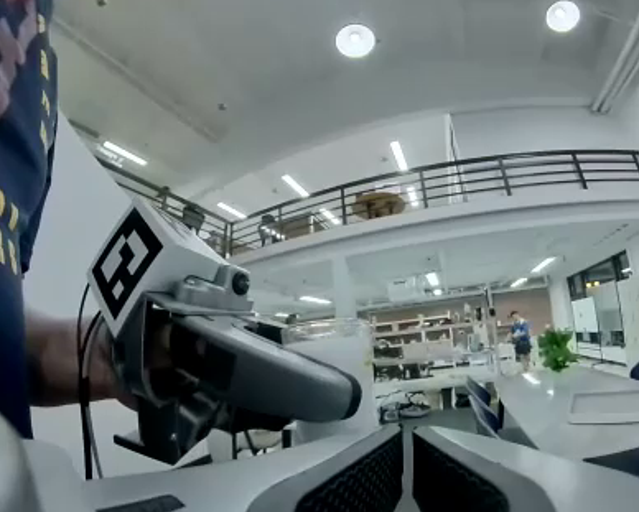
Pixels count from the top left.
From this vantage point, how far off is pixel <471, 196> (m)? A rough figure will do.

I'd say 3.3 m.

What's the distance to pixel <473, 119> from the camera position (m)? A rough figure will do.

3.7 m.

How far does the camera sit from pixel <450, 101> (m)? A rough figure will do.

I'd estimate 3.7 m.

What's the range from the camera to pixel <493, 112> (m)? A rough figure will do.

3.5 m.

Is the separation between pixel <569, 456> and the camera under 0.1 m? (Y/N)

N.

